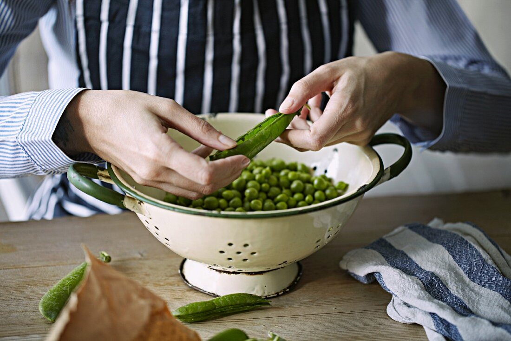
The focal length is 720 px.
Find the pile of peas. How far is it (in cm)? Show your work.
Location: (267, 189)
Edge pixels: (165, 200), (346, 183)
Span in pixels = sqrt((346 - 165)^2 + (200 - 183)^2) = 182 px
Real span: about 18.1 cm
Distance from the camera = focal length * real span / span in pixels = 720 * 18.1 / 182 = 71.6 cm
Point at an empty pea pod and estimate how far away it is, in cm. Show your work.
Location: (258, 136)
Edge pixels: (211, 160), (307, 106)
Span in pixels = sqrt((307 - 211)^2 + (160 - 106)^2) = 110 px
Real span: about 10.2 cm
Distance from the camera = focal length * real span / span in pixels = 720 * 10.2 / 110 = 66.8 cm
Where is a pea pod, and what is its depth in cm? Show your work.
Location: (219, 306)
Edge pixels: (172, 314), (270, 301)
Span in pixels = sqrt((270 - 172)^2 + (314 - 301)^2) = 99 px
Real span: about 8.7 cm
Distance from the camera = focal length * real span / span in pixels = 720 * 8.7 / 99 = 63.3 cm
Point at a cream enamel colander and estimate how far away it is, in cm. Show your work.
Location: (249, 233)
Edge pixels: (77, 187), (407, 164)
Span in pixels = sqrt((407 - 77)^2 + (187 - 164)^2) = 331 px
Real span: about 29.1 cm
Distance from the camera = focal length * real span / span in pixels = 720 * 29.1 / 331 = 63.3 cm
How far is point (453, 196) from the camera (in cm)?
91.1
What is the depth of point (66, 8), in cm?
86.1
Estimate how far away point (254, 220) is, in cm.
59.3
